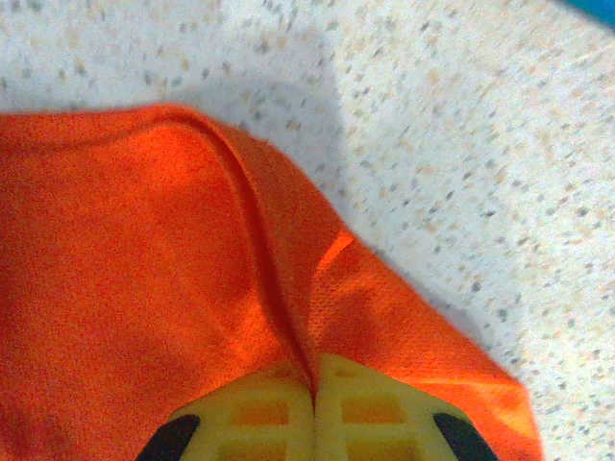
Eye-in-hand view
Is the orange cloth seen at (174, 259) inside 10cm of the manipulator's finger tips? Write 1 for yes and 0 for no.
1

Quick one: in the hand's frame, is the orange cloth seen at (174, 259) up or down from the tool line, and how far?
up 2.2cm

